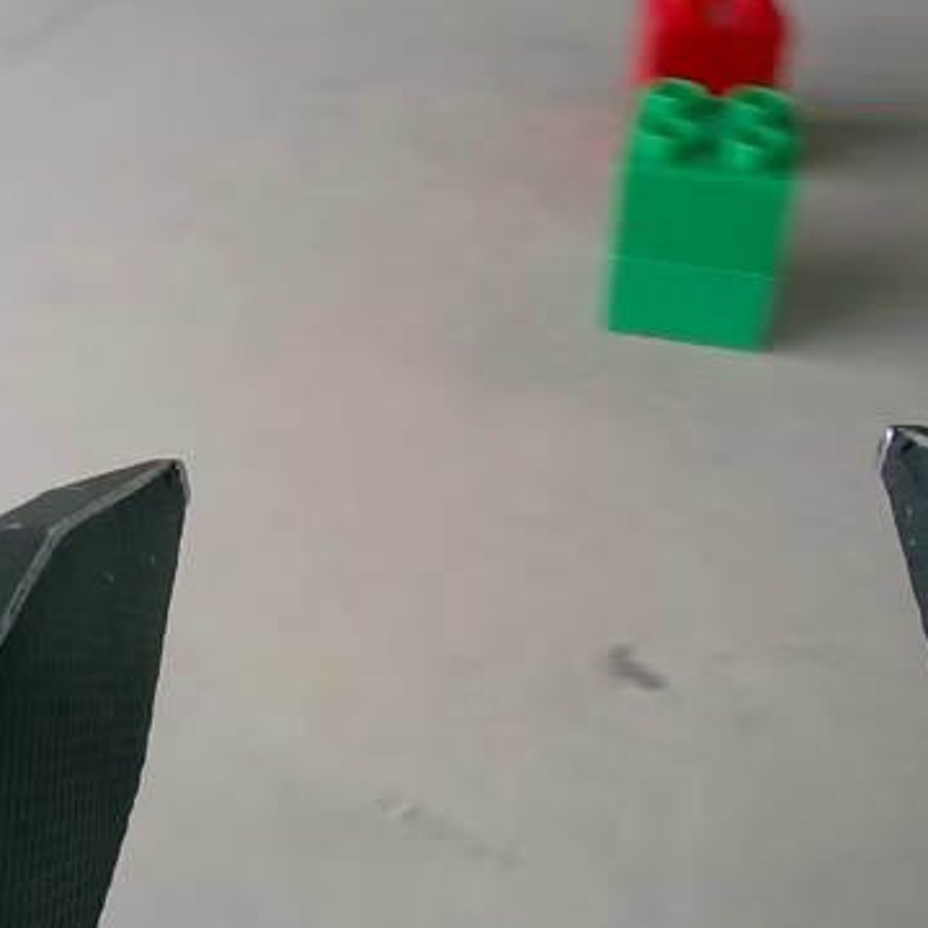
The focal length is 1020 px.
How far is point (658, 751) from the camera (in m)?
0.135
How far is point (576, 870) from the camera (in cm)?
12.4
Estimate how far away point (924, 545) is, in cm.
9.6
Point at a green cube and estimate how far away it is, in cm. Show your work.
Pixel: (705, 194)
Edge pixels: (695, 264), (716, 95)
Span in the image = √((716 − 695)² + (264 − 95)²) = 170 px
True span ≈ 3.2 cm
Distance from the camera = focal length × true span ÷ span in the image = 1020 × 3.2 ÷ 170 = 19.2 cm
